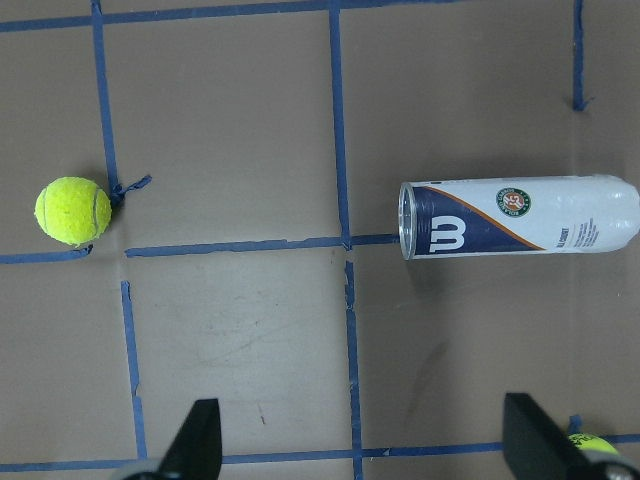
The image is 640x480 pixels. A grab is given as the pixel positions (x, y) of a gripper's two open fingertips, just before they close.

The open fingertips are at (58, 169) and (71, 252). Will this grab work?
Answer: Yes

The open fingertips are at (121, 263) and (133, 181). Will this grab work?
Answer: No

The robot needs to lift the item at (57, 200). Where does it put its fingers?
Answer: [[71, 167], [83, 252]]

